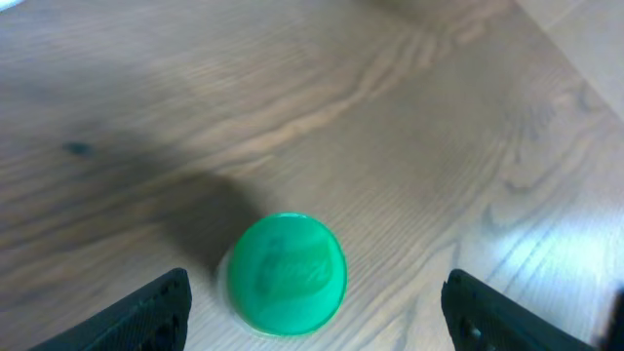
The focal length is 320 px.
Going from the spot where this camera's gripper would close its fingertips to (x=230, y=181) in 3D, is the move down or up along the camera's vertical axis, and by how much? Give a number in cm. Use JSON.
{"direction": "up", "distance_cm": 2.9}

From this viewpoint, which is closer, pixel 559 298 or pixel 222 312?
pixel 222 312

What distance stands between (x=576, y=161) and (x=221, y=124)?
0.526m

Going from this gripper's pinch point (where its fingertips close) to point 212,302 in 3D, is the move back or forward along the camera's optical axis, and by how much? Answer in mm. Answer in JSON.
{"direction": "forward", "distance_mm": 129}

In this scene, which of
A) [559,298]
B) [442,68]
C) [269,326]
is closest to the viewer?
[269,326]

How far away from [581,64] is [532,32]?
115 millimetres

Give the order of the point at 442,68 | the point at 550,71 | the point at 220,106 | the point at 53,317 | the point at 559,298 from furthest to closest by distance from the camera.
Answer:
1. the point at 550,71
2. the point at 442,68
3. the point at 559,298
4. the point at 220,106
5. the point at 53,317

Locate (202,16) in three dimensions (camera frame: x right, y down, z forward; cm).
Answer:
(-11.3, -16.0, 31.6)

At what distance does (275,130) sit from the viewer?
0.298 metres

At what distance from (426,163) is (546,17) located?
50.0 centimetres

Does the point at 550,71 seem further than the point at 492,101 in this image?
Yes

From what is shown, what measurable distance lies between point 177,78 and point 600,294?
535 millimetres

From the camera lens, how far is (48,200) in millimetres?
210

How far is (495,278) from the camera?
1.090 feet

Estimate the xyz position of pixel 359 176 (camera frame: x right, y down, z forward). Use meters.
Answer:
(0.044, 0.001, 0.315)

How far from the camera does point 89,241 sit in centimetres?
21.0

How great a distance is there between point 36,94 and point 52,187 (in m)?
0.076

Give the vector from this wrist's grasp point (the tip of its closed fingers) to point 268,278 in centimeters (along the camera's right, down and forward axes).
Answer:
(-2.3, 1.9, 6.8)

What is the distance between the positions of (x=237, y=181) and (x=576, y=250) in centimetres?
43.1

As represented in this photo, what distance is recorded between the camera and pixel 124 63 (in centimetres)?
26.6

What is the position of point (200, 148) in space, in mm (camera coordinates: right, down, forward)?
(-95, -23, 263)

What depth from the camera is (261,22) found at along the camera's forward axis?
34.3 cm

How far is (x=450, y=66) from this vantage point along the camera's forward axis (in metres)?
0.448

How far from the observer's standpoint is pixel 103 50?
26.3cm

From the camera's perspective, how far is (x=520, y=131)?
0.454 metres

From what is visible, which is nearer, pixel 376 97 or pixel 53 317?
pixel 53 317

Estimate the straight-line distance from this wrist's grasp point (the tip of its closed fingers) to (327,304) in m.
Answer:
0.082
